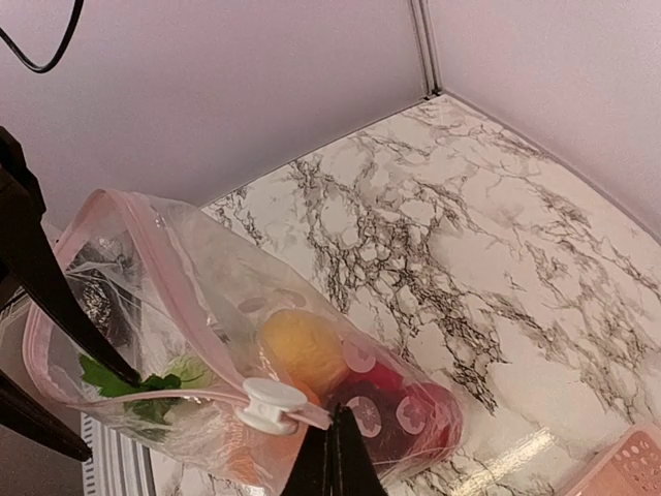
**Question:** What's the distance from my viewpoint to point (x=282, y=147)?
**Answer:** 0.711 m.

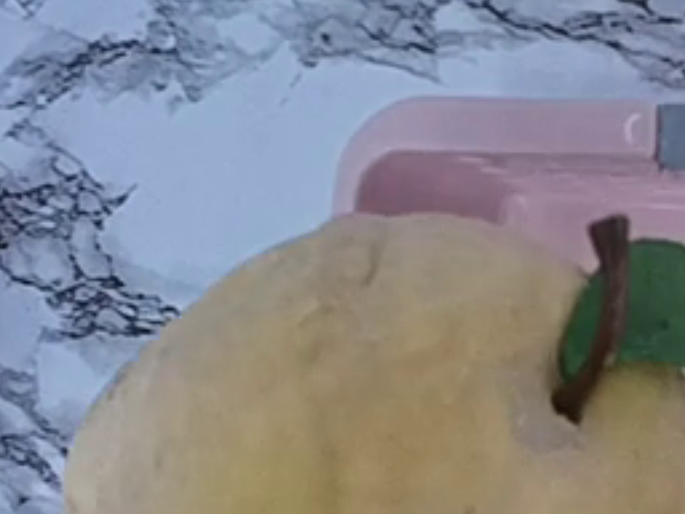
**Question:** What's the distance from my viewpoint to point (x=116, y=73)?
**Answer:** 0.325 m.

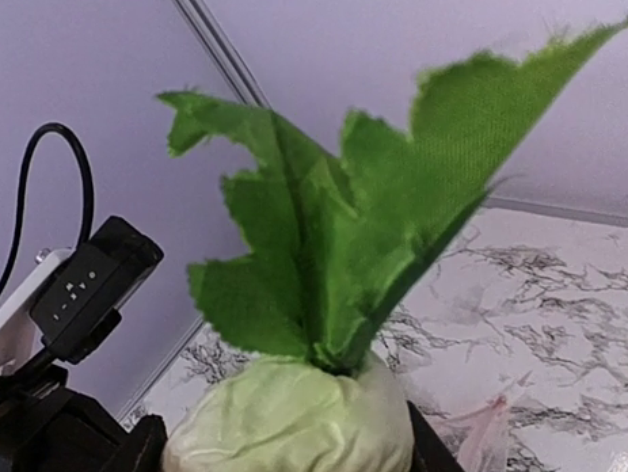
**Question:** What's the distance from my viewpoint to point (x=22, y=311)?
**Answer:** 0.145 m.

